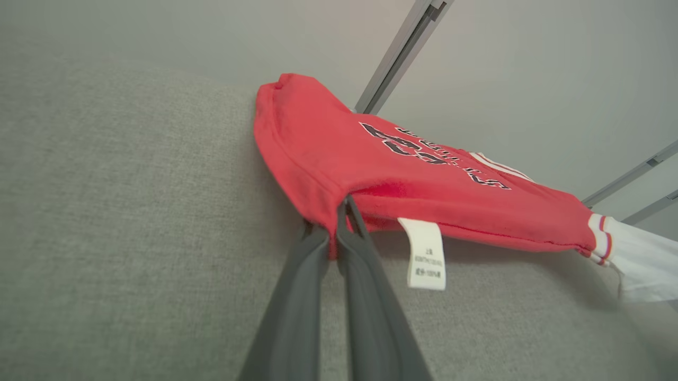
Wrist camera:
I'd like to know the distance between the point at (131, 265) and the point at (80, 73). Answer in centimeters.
16.9 cm

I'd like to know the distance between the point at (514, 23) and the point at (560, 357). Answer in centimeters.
58.5 cm

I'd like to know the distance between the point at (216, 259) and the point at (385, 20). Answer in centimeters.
51.0 cm

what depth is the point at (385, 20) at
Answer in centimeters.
47.8 cm

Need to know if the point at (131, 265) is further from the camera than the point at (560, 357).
No

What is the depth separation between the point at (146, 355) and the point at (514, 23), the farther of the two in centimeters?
41.0 cm

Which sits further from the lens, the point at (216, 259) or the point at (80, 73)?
The point at (80, 73)

